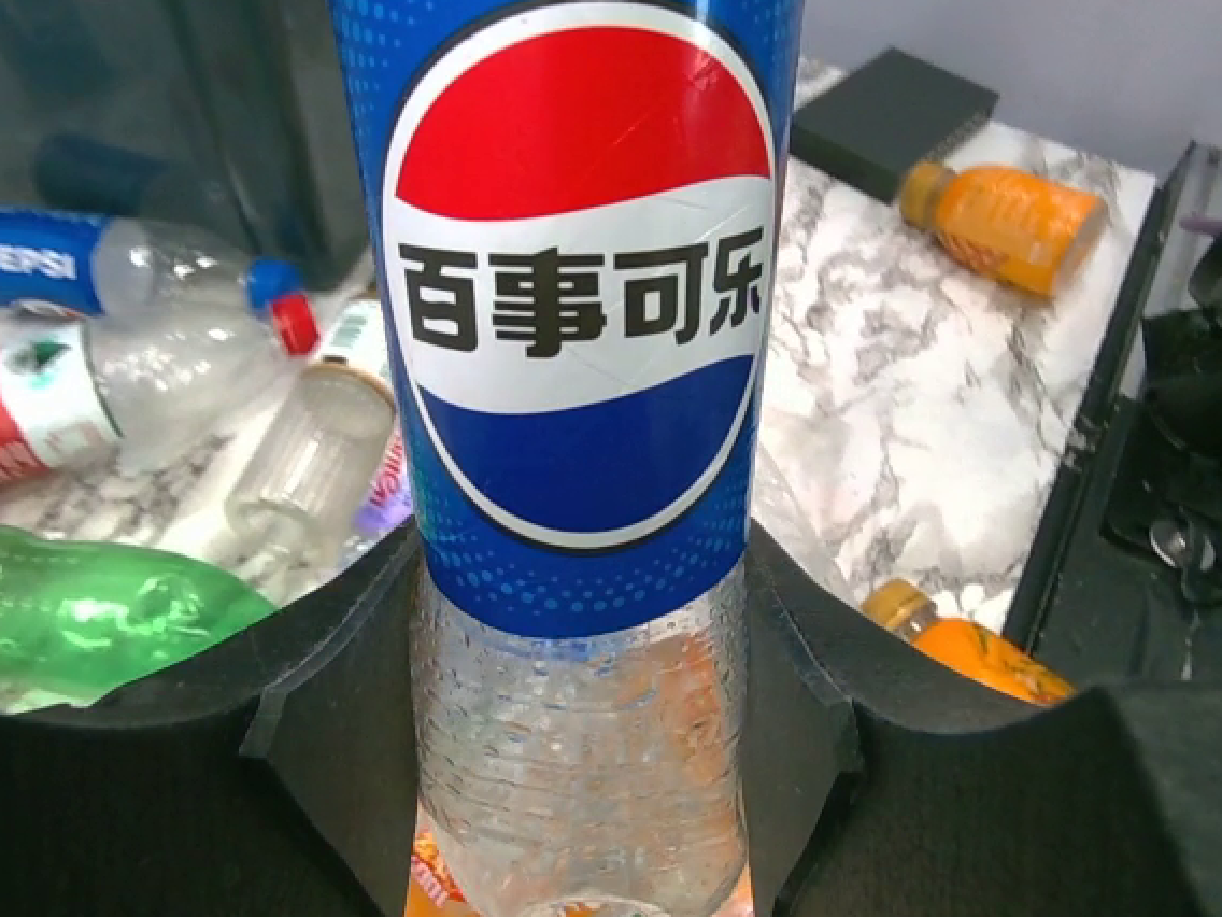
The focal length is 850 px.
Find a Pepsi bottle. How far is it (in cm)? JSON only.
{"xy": [571, 69], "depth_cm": 7.3}
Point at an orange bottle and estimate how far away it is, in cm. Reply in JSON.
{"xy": [1020, 227], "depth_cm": 50.7}
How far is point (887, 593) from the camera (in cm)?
35.8
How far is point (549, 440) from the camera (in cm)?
9.0
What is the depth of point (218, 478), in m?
0.419
